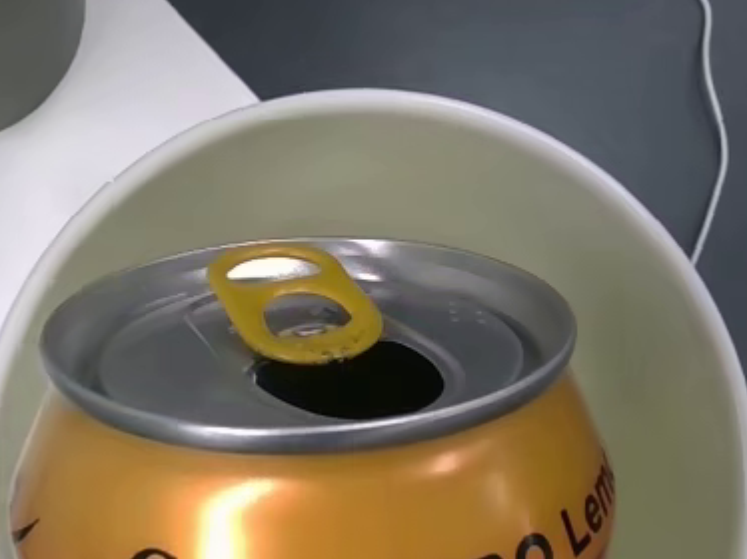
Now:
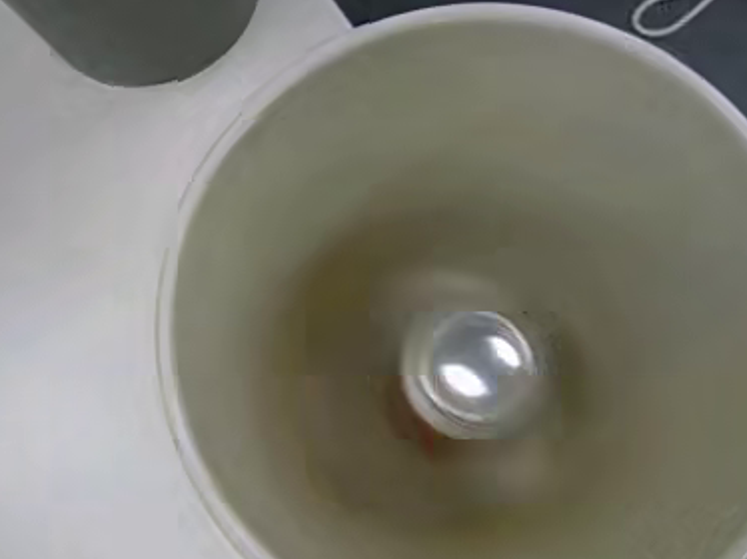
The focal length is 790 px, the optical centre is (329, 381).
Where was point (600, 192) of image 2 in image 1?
[479, 253]
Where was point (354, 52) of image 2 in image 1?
[145, 183]
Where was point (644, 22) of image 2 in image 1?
out of view
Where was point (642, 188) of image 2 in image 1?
[523, 253]
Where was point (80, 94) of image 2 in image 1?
out of view
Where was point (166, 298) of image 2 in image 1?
out of view
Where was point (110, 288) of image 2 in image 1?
out of view
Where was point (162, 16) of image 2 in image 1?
out of view
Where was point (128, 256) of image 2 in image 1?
out of view
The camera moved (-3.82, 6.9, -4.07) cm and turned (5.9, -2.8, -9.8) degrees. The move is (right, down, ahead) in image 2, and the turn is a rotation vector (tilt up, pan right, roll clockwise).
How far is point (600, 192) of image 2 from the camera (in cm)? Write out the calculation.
In image 1: (479, 253)
Lens distortion: small
Without the rotation = (479, 253) rotated by (-5.9, 2.8, 9.8) degrees = (530, 365)
Parallax in y = 365 - 192 = 173 px
Pixels from centre = 365 - 381 = -16 px
Depth = (focal length × move down - pixels from centre × move ahead) / parallax = (790 × 6.9 - (-16) × (-4.07)) / 173 = (5451 - 65.12) / 173 = 5385.88 / 173 = 31.1 cm
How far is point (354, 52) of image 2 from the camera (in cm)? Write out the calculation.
In image 1: (145, 183)
Lens distortion: small
Without the rotation = (145, 183) rotated by (-5.9, 2.8, 9.8) degrees = (217, 245)
Parallax in y = 245 - 52 = 193 px
Pixels from centre = 245 - 381 = -136 px
Depth = (focal length × move down - pixels from centre × move ahead) / parallax = (790 × 6.9 - (-136) × (-4.07)) / 193 = (5451 - 553.52) / 193 = 4897.48 / 193 = 25.4 cm
